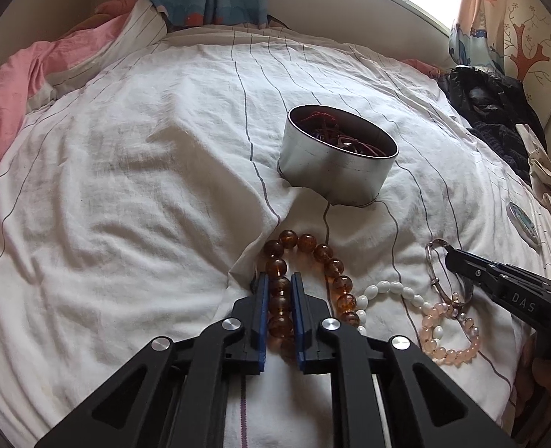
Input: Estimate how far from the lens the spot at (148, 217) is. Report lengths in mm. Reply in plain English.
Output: From the viewpoint of this photo, the spot at (148, 217) is 119 millimeters away.
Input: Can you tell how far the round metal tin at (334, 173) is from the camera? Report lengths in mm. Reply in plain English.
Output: Seen from the camera, the round metal tin at (334, 173) lies at a depth of 155 millimeters.
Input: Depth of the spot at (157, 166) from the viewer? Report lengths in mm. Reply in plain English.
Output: The scene depth at the spot at (157, 166) is 144 millimeters.
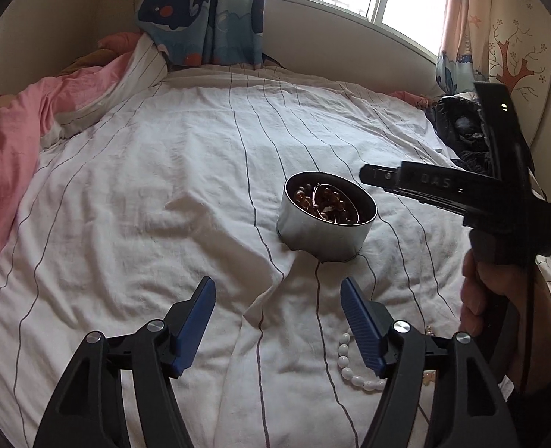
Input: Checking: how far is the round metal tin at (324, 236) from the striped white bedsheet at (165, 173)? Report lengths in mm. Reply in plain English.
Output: A string stretched from the round metal tin at (324, 236) to the striped white bedsheet at (165, 173) would measure 185 millimeters.
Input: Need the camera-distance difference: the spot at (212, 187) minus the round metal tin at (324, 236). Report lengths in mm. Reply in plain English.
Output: The depth gap between the round metal tin at (324, 236) and the farther spot at (212, 187) is 39 millimeters.
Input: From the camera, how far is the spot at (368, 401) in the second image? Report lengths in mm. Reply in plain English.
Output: The distance from the camera to the spot at (368, 401) in the second image is 114 millimeters.
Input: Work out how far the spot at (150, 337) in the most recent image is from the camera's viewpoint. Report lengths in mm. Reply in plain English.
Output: From where the picture was taken, the spot at (150, 337) in the most recent image is about 65 millimeters away.
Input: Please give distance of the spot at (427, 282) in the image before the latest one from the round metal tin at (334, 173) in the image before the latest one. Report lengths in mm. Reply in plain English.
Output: The segment joining the spot at (427, 282) in the image before the latest one and the round metal tin at (334, 173) in the image before the latest one has a length of 107 millimeters.
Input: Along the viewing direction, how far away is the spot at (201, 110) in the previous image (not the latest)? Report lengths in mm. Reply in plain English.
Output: From where the picture was taken, the spot at (201, 110) in the previous image (not the latest) is about 201 millimeters away.
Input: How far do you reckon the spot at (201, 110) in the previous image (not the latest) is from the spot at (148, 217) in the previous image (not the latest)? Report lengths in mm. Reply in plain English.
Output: In the real scene, the spot at (201, 110) in the previous image (not the latest) and the spot at (148, 217) in the previous image (not the latest) are separated by 136 millimeters, point to point.
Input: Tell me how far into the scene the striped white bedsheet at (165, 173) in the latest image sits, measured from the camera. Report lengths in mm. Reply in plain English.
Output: The depth of the striped white bedsheet at (165, 173) in the latest image is 237 millimeters.
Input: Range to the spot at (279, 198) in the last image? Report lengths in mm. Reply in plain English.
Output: The camera sees the spot at (279, 198) in the last image at a depth of 275 millimeters.
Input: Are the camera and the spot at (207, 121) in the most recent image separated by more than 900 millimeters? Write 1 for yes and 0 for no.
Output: 0
